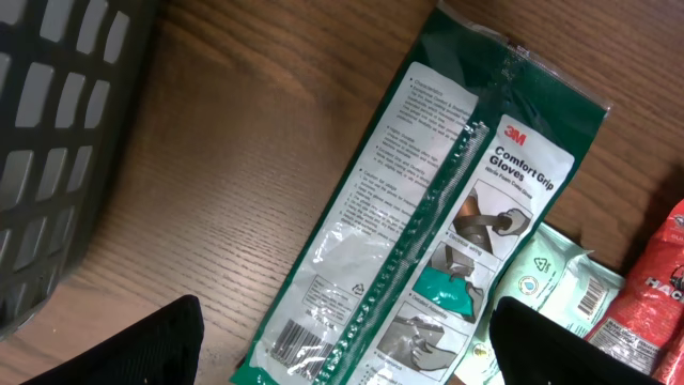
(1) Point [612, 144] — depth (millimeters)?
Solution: Approximately 249 millimeters.
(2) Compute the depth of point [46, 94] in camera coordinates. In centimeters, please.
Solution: Approximately 14.3 centimeters.
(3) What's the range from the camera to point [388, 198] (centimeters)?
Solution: Approximately 23.4 centimeters.
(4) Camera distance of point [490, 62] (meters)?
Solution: Approximately 0.229 meters.
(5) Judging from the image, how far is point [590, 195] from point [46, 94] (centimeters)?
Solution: Approximately 32.6 centimeters.
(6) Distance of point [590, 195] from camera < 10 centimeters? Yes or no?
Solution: No.
